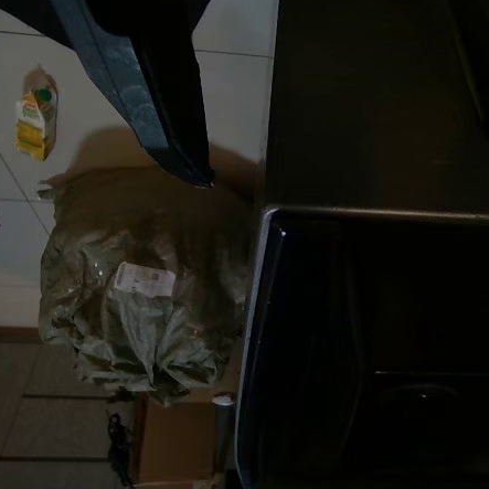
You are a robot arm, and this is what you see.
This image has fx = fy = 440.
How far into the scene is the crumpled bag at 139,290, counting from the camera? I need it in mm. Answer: 951 millimetres
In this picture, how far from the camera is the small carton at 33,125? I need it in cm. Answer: 96.5 centimetres
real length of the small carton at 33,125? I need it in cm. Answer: 20.9 centimetres
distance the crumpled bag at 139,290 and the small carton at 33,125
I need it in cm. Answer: 43.7 centimetres
